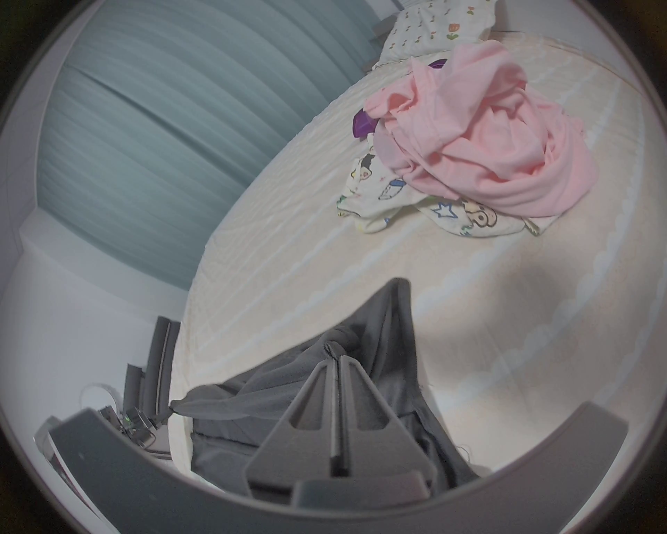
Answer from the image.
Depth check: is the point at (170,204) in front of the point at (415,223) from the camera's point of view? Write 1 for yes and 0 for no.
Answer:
0
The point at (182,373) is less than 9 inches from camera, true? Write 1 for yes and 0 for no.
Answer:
0
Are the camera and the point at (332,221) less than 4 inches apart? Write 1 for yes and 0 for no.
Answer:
0
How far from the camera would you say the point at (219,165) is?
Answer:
About 44.7 inches.
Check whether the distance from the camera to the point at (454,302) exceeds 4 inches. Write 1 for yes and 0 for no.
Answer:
1
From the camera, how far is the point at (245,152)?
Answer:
About 44.2 inches.
